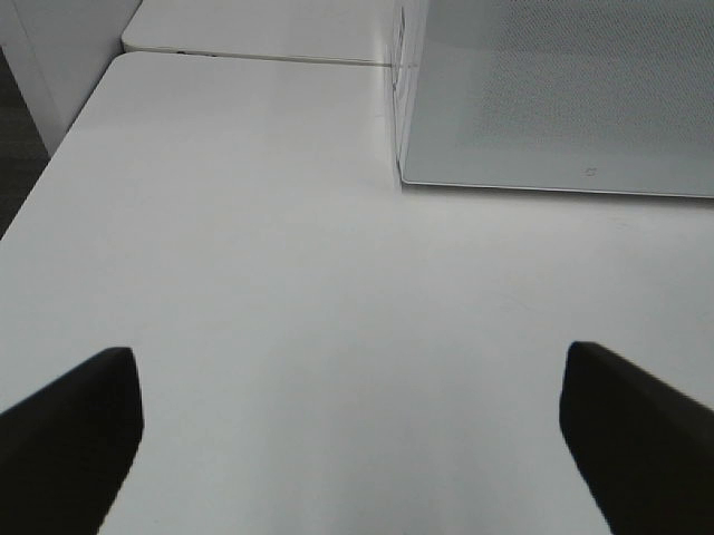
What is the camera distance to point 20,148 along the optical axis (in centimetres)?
150.8

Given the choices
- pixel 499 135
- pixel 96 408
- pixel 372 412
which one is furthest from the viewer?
pixel 499 135

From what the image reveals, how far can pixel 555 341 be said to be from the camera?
1.336 feet

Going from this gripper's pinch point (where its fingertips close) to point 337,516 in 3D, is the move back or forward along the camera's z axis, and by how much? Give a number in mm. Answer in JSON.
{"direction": "forward", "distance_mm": 202}

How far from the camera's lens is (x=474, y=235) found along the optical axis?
47.7cm

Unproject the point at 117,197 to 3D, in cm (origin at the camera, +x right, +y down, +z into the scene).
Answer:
(-21.4, -4.1, 50.0)

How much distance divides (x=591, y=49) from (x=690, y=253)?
19.8 cm

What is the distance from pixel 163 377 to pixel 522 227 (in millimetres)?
316

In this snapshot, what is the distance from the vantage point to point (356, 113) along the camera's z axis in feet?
1.958

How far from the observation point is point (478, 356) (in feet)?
1.310

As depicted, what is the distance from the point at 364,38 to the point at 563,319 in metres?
0.454

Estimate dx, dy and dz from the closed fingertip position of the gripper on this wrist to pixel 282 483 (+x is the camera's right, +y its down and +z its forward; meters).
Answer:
(-0.044, 0.113, 0.214)

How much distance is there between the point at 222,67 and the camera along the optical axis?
0.654m

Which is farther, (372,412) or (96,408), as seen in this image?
(372,412)

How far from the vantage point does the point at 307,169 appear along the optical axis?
533mm

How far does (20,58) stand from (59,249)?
19.4 centimetres

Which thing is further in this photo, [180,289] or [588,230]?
[588,230]

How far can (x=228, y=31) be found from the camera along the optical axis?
70.8 centimetres

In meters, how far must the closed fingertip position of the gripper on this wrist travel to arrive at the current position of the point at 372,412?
0.260

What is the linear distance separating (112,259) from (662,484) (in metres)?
0.439

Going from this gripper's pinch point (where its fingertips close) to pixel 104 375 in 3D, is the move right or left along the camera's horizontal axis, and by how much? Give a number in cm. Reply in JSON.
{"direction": "left", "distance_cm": 4.7}

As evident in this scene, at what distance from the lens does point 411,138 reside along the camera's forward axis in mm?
463

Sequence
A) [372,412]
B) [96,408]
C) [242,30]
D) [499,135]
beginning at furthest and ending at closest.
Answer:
[242,30] → [499,135] → [372,412] → [96,408]

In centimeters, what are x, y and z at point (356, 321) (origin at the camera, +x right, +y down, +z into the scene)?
(0.1, 5.9, 41.7)

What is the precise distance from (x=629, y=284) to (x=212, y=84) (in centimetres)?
47.6

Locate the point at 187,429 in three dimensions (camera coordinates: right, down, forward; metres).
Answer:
(-0.107, 0.120, 0.356)
